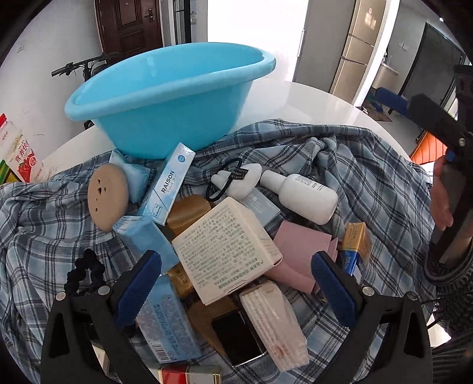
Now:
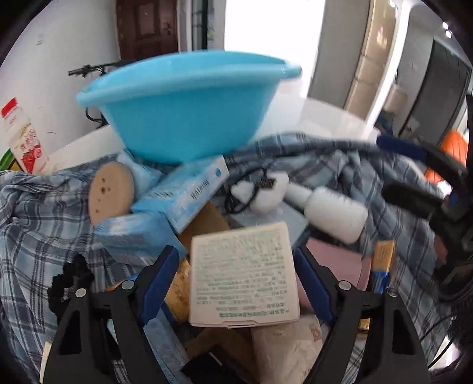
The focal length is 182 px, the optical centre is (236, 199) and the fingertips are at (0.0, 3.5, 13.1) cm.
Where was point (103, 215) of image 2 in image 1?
[102, 213]
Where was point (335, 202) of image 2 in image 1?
[306, 188]
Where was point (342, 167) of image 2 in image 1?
[316, 154]
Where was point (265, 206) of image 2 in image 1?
[237, 194]
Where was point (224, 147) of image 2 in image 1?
[205, 140]
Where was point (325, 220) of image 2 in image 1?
[297, 204]
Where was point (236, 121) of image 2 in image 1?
[214, 117]
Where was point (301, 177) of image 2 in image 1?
[276, 164]
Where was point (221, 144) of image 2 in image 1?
[203, 138]
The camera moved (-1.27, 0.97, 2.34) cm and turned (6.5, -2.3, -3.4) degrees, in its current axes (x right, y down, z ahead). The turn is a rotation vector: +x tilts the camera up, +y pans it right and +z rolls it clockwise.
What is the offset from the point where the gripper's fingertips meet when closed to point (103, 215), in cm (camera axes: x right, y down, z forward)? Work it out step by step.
Same point in image 1: (102, 213)
Lens distortion: too large to triangulate
Estimated depth: about 15.3 cm
Right of the camera: about -14.0 cm
Down from the camera: about 1.7 cm
Offset = (right, down, depth) - fingertips = (-14.0, 1.7, 15.3) - (0.0, 3.5, 13.1) = (-14.0, -1.8, 2.2) cm
Would closing now pinch that exact spot? no
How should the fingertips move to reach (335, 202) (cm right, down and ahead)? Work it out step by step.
Same point in image 1: (306, 188)
Lens distortion: too large to triangulate
Estimated depth: about 14.7 cm
Right of the camera: about 8.9 cm
Down from the camera: about 0.2 cm
Offset = (right, down, depth) - fingertips = (8.9, 0.2, 14.7) - (0.0, 3.5, 13.1) = (8.9, -3.3, 1.6) cm
Would closing now pinch that exact spot? no
